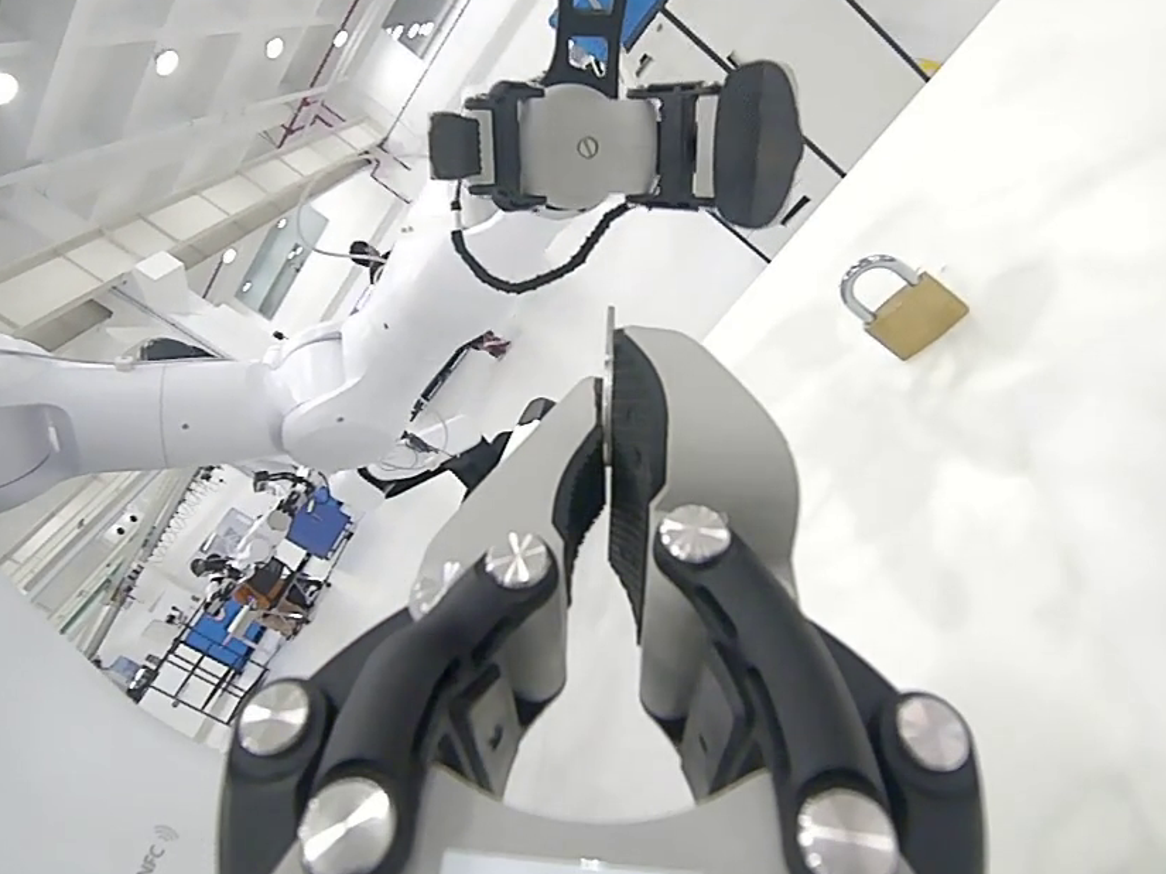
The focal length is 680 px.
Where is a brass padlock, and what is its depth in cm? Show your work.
Location: (923, 307)
Endpoints: (871, 336), (924, 273)
Span in pixels = sqrt((924 - 871)^2 + (336 - 273)^2) = 82 px
Physical span ≈ 4.2 cm
Depth = focal length * physical span / span in pixels = 680 * 4.2 / 82 = 34.8 cm
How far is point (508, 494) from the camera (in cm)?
10.3
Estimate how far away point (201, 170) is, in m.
5.91
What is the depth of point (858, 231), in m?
0.51
